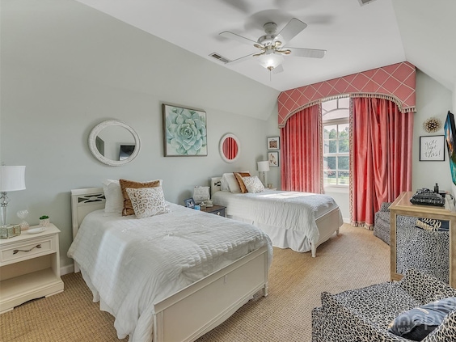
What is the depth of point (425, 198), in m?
2.215
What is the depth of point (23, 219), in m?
2.225
